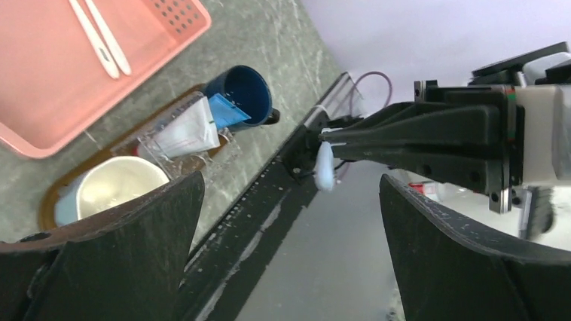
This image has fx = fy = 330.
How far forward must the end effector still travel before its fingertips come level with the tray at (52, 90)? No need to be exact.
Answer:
0.20 meters
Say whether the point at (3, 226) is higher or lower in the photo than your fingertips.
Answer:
lower
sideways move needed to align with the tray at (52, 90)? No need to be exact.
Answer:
left 0.29 meters
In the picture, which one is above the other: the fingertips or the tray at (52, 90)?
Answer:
the tray at (52, 90)
